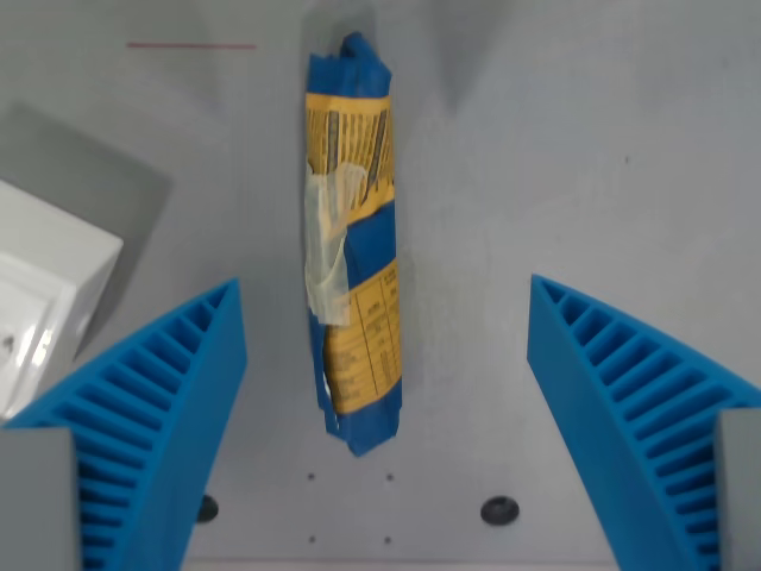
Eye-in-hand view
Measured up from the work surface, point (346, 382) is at 3.5 centimetres.
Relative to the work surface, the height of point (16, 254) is 4.2 centimetres.
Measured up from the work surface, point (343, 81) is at 3.1 centimetres.
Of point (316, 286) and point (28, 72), point (316, 286) is higher.
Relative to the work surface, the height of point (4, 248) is 4.1 centimetres.
